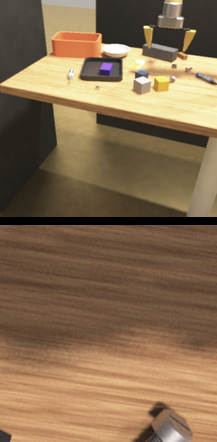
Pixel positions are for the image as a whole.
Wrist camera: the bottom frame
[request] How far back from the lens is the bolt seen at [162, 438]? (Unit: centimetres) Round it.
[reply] The depth is 21 centimetres.
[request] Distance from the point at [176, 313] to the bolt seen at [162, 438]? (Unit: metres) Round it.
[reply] Around 0.06 metres.
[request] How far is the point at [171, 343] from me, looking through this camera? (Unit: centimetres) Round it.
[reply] That's 21 centimetres.
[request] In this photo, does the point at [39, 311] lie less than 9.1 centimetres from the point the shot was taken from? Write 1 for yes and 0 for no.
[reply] 0
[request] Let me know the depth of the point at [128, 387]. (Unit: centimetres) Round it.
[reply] It's about 22 centimetres away.
